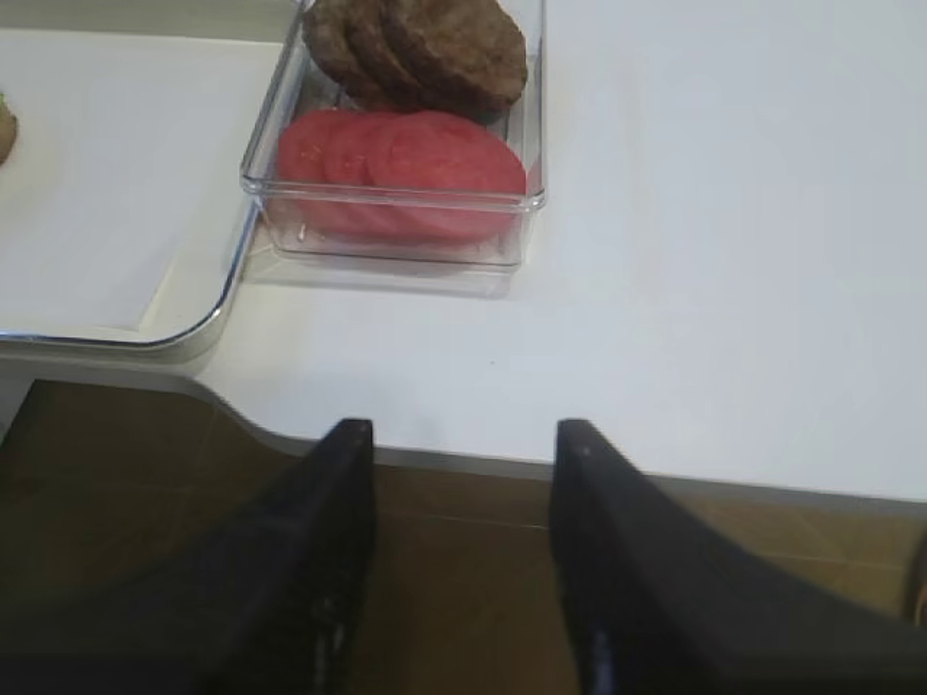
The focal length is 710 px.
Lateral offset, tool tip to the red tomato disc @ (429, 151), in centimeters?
left by 1.6 centimeters
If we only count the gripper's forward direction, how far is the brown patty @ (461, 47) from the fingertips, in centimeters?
27.2 centimeters
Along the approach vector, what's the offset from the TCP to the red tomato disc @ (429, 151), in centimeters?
23.7 centimeters
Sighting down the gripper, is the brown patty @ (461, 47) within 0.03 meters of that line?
no
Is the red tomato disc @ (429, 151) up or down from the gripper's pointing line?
up
